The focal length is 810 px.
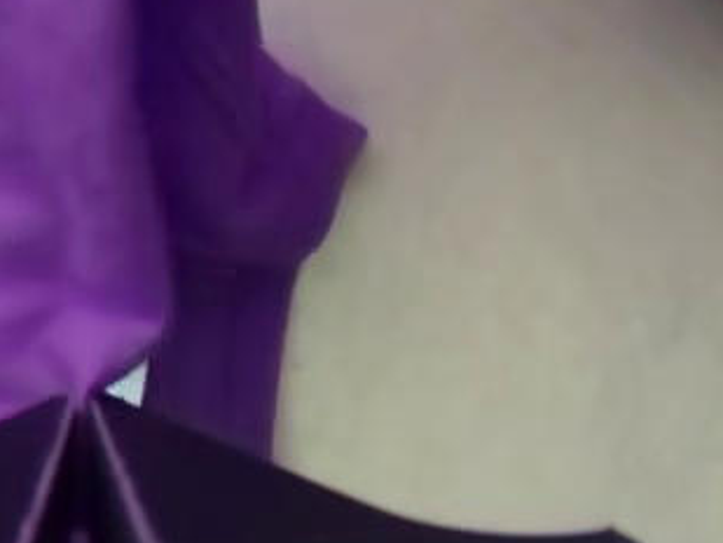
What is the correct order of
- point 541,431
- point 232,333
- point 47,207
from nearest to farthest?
point 47,207 < point 232,333 < point 541,431

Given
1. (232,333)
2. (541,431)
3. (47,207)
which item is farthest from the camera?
(541,431)

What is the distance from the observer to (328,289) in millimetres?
184

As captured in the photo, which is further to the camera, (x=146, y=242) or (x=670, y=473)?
(x=670, y=473)

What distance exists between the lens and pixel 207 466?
0.071 metres

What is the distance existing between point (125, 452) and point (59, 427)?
1.3 centimetres

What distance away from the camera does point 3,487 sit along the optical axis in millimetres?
60

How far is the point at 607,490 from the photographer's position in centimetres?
20.1

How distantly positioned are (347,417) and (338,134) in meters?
0.066

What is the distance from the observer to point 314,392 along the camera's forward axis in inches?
7.39

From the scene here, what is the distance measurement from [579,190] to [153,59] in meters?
0.104

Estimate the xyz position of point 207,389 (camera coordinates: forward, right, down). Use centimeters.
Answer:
(17.3, -3.3, 2.6)

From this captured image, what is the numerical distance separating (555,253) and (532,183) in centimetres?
1.7

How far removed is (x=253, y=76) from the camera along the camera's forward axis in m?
0.148

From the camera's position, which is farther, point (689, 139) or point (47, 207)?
point (689, 139)

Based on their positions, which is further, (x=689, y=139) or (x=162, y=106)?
(x=689, y=139)

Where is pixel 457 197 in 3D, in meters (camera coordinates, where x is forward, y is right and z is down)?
(0.184, 0.022, -0.016)

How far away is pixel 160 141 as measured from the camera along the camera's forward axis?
0.477 feet

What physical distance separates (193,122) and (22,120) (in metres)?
0.032

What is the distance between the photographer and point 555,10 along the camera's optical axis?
7.10 inches

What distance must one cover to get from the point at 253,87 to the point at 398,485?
0.103m

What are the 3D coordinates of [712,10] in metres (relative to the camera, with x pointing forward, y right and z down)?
(0.184, 0.094, -0.061)

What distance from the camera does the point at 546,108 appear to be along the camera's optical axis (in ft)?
0.602
